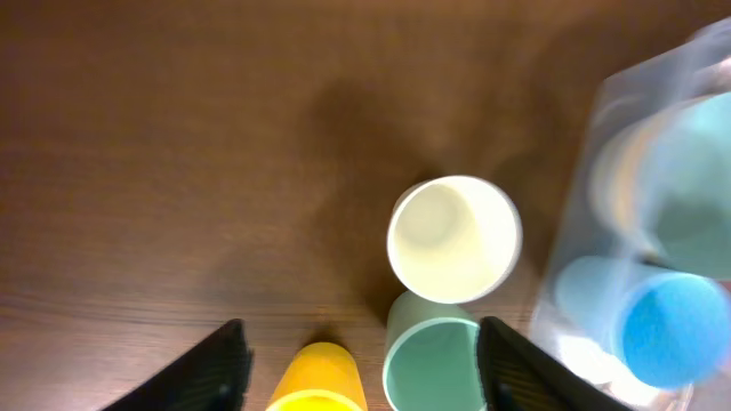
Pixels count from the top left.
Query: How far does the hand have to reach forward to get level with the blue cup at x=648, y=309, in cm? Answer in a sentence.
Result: Ignoring sideways offset, the blue cup at x=648, y=309 is ahead of the fingertips along the approach axis by 11.8 centimetres.
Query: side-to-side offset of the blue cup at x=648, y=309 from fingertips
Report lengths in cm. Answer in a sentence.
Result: Lining my fingers up with the blue cup at x=648, y=309 takes a sideways move of 18.7 centimetres to the right.
